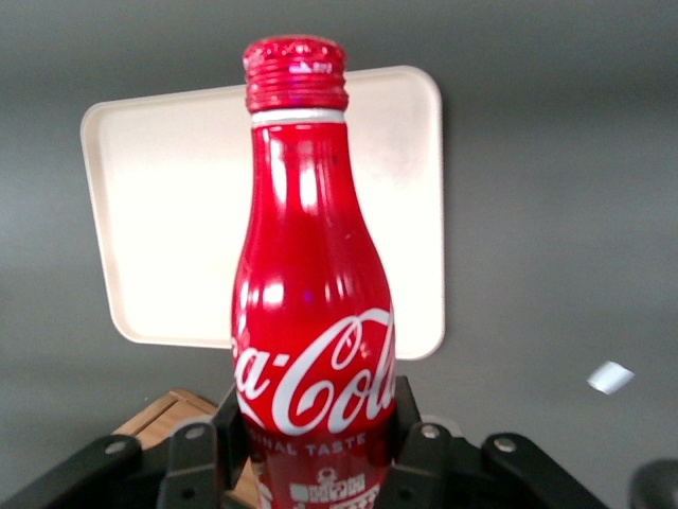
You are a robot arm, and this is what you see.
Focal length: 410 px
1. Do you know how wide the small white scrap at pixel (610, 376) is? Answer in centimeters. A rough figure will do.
3
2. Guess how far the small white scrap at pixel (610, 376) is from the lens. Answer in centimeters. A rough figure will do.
36
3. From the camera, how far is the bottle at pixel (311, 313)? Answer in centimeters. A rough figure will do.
10
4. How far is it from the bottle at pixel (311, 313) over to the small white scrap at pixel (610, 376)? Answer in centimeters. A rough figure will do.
37
